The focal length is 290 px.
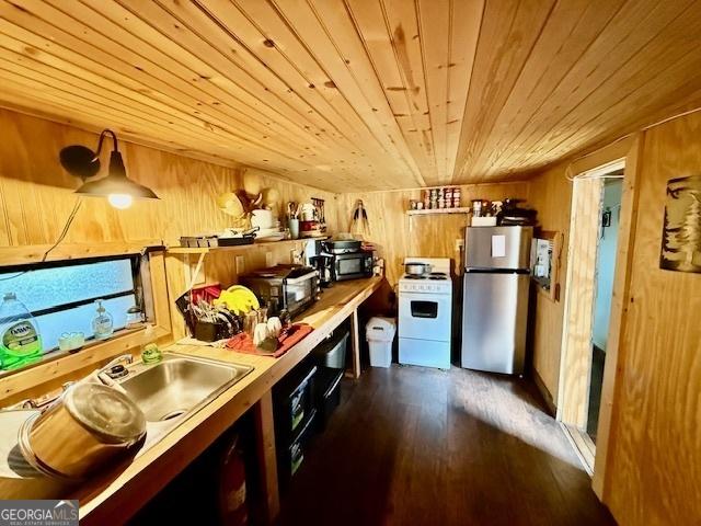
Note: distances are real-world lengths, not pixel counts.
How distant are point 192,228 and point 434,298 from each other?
2.38 metres

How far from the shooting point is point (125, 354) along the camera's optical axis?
1.48 metres

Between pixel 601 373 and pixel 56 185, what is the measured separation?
4.37 m

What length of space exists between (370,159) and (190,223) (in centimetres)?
127

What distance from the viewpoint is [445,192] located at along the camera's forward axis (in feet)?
11.4

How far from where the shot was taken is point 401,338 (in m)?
3.27

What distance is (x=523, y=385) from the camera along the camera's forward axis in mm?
2811

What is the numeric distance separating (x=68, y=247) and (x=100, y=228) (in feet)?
0.55

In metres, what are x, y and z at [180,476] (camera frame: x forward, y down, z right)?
(1.45, 1.06, -0.85)

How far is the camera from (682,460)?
111cm

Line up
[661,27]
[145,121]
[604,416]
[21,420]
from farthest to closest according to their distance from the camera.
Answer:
[604,416] → [145,121] → [21,420] → [661,27]

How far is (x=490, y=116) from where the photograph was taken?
4.13 feet

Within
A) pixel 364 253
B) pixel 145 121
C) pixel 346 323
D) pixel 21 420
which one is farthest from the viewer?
pixel 364 253

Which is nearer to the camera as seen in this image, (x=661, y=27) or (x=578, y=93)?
(x=661, y=27)

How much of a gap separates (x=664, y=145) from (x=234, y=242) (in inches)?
81.3

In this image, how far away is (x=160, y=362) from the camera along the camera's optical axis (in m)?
1.49

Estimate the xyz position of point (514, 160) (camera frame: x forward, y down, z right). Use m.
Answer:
(2.19, -0.77, 1.24)

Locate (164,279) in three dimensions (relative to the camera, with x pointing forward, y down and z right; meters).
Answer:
(1.67, 0.10, -1.07)

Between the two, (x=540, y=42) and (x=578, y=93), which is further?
(x=578, y=93)

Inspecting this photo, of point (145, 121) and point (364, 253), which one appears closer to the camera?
point (145, 121)

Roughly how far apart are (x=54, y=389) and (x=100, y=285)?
495mm

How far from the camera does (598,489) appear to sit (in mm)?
1636

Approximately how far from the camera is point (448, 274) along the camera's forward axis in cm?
353
